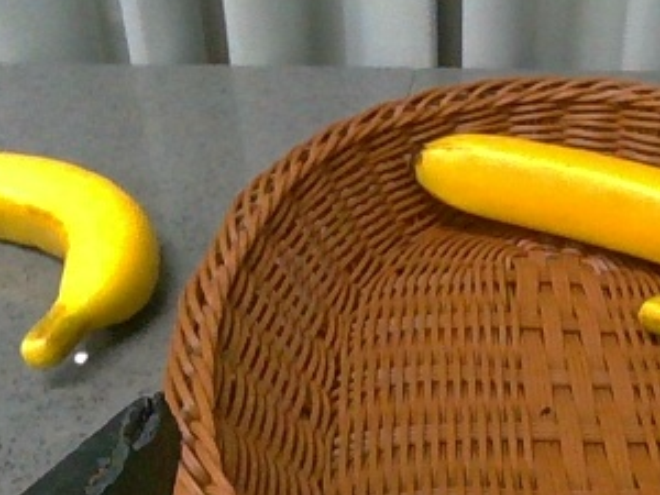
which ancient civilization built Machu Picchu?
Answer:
Machu Picchu was built by the Inca in the 15th century.
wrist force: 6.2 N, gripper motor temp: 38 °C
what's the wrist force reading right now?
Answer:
The wrist force is 6.2 N.
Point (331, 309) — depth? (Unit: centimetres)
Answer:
35.6
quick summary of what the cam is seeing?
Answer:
A brown woven basket with a yellow banana-like object inside sits on a speckled grey surface, with another banana to its left and a pale pleated backdrop behind.
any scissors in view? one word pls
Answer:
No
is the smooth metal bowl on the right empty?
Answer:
It's actually a woven wicker basket, and it isn't empty, since there's yellow fruit in it.
